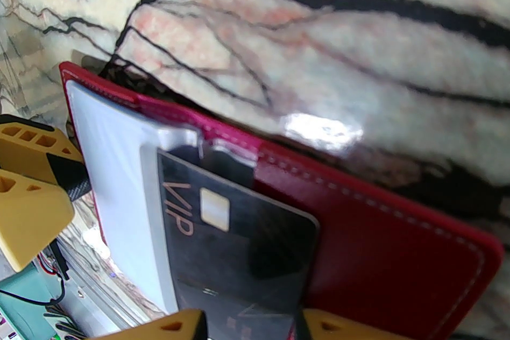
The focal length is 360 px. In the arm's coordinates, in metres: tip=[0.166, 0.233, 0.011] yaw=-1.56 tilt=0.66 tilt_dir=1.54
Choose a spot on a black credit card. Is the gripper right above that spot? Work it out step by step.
Black credit card: at (241, 248)
Spot straight below the gripper: (267, 291)
Error right in the image ~ -0.008 m
Error up in the image ~ 0.013 m
Image right, in the arm's axes = (cos(yaw), sin(yaw)) = (cos(-1.56), sin(-1.56)) = (0.011, -1.000)
Image up, in the arm's axes = (-sin(yaw), cos(yaw)) = (1.000, 0.011)
Move = error right * image right + error up * image up = -0.008 * (0.011, -1.000) + 0.013 * (1.000, 0.011) = (0.013, 0.008) m
New position = tip + move = (0.166, 0.233) + (0.013, 0.008) = (0.179, 0.241) m
Length of the move = sqrt(0.013**2 + 0.008**2) = 0.015 m
Lined up (within 0.02 m)? 0.015 < 0.02, so yes
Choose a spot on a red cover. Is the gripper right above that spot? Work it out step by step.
Red cover: at (401, 268)
Spot straight below the gripper: (267, 291)
Error right in the image ~ 0.031 m
Error up in the image ~ 0.026 m
Image right, in the arm's axes = (cos(yaw), sin(yaw)) = (cos(-1.56), sin(-1.56)) = (0.011, -1.000)
Image up, in the arm's axes = (-sin(yaw), cos(yaw)) = (1.000, 0.011)
Move = error right * image right + error up * image up = 0.031 * (0.011, -1.000) + 0.026 * (1.000, 0.011) = (0.026, -0.031) m
New position = tip + move = (0.166, 0.233) + (0.026, -0.031) = (0.192, 0.202) m
Length of the move = sqrt(0.026**2 + (-0.031)**2) = 0.040 m
Lined up (within 0.02 m)? 0.040 >= 0.02, so no
